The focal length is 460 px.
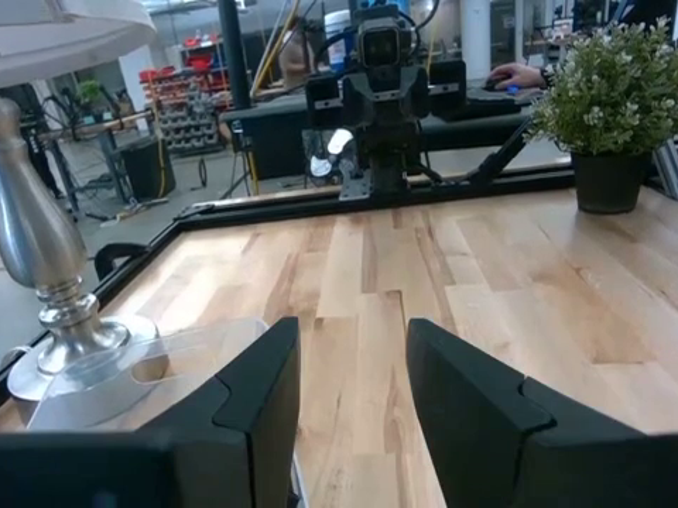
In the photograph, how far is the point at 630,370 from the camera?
0.34 meters

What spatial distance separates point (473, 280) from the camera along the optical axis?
482mm

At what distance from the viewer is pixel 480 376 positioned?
77 millimetres

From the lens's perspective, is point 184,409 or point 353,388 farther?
point 353,388

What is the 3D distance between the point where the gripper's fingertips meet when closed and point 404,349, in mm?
291

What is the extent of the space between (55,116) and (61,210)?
4.39 m

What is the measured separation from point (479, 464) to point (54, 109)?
15.637 ft

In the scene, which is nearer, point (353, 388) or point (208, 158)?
point (353, 388)

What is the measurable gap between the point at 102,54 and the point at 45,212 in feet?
0.47

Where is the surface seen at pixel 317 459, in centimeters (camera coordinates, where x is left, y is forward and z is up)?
(1.5, 29.7, -13.4)

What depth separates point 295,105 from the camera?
115.3 centimetres

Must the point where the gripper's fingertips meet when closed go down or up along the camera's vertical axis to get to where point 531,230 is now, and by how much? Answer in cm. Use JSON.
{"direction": "up", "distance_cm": 4.8}

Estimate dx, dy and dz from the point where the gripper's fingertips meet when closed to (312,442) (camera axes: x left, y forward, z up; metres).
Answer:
(0.022, 0.200, -0.109)

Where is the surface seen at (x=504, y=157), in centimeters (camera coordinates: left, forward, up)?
(-25.7, 72.8, 15.1)

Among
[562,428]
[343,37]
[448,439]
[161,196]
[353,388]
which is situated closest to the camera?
[562,428]

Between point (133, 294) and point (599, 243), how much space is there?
1.828ft

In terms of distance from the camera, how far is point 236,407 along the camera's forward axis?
0.209 feet

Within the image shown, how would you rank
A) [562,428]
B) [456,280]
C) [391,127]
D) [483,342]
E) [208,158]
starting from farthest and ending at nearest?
[208,158] → [391,127] → [456,280] → [483,342] → [562,428]

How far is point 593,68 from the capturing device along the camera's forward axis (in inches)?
21.16

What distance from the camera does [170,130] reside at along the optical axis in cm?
429.0

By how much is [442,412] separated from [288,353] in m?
0.03

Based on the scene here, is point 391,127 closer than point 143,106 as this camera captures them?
Yes

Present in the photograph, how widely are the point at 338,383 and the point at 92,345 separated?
0.20 meters

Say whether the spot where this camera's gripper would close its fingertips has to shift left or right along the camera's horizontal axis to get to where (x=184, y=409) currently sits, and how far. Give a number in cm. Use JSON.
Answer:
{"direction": "left", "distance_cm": 2.6}

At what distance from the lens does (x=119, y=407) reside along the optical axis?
0.991 ft

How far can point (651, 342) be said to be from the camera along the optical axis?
361 mm

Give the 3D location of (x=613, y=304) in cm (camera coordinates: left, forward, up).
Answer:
(-24.0, 41.1, -4.4)
